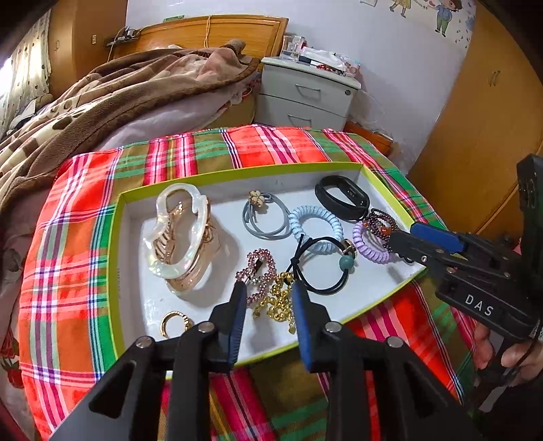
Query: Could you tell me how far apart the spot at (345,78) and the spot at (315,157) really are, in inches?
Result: About 26.3 in.
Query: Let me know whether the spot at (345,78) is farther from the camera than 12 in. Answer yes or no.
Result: Yes
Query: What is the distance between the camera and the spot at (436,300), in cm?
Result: The spot at (436,300) sits about 17.3 cm away.
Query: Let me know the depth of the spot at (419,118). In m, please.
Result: It's about 0.903 m away.
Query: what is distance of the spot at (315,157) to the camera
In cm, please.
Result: 27.7 cm or so.
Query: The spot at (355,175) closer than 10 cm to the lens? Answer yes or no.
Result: No
